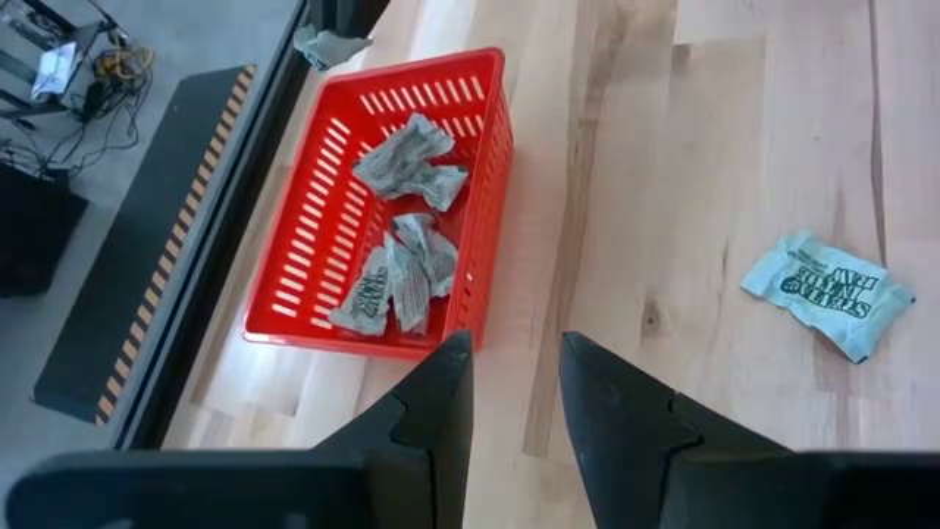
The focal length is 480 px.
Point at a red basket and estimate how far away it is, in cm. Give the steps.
Position in the image: (334, 219)
Endpoints: (289, 180), (499, 215)
Size in the image = sqrt((499 - 289)^2 + (215 - 180)^2) = 213 px
Actual size: about 11.3 cm
Depth = focal length * actual size / size in the image = 480 * 11.3 / 213 = 25.5 cm
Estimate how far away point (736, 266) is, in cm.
20.4
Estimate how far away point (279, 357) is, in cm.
28.3
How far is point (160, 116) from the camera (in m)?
2.14
